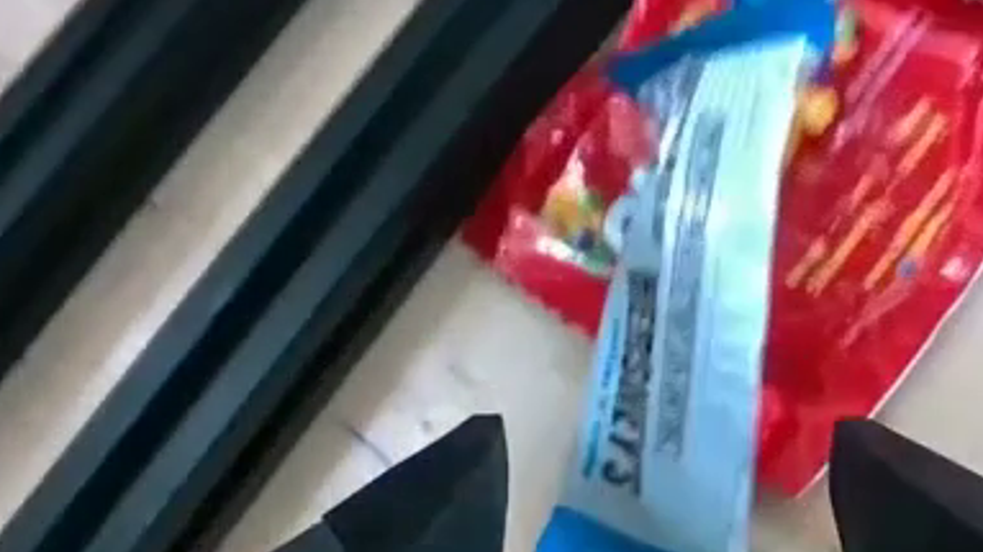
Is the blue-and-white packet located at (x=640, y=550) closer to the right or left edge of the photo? right
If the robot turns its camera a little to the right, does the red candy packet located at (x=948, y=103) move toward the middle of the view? yes
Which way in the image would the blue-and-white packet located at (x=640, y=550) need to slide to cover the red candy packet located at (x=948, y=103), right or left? right
